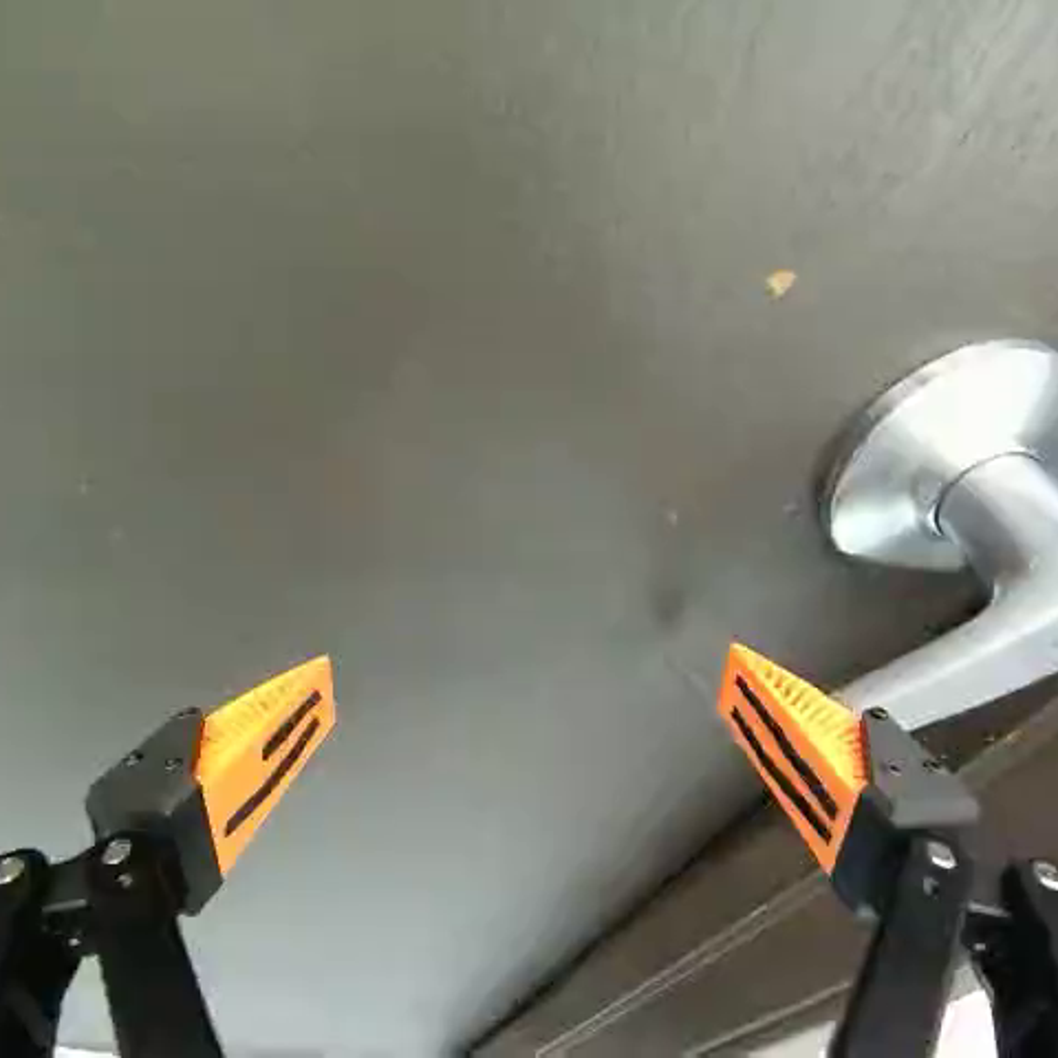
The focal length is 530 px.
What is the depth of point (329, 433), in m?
0.160
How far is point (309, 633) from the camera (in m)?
0.208
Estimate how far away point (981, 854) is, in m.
0.110
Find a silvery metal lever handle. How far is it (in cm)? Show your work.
Location: (953, 468)
Endpoints: (897, 388), (1031, 681)
Apparent size = √((1031 − 897)² + (681 − 388)²) = 322 px
Physical size ≈ 8.8 cm
Distance from the camera = focal length × physical size ÷ apparent size = 530 × 8.8 ÷ 322 = 14.5 cm
